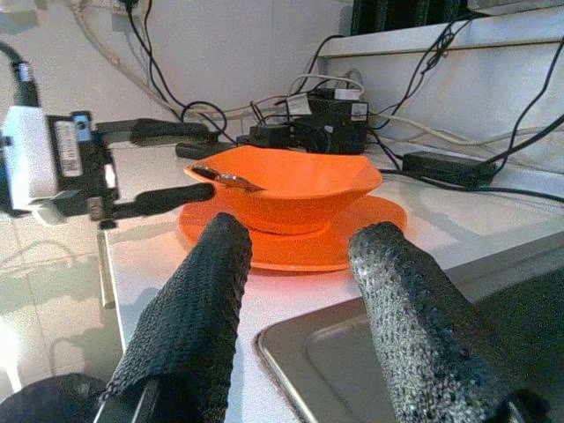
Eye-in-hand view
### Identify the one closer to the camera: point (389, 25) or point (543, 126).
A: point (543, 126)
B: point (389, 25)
A: point (543, 126)

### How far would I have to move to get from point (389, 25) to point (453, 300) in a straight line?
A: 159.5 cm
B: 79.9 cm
B: 79.9 cm

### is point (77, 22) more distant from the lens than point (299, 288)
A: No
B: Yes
B: Yes

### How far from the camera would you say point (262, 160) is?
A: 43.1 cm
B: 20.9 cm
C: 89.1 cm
A: 43.1 cm

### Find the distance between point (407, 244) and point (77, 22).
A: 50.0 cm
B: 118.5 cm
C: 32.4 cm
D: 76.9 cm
D: 76.9 cm

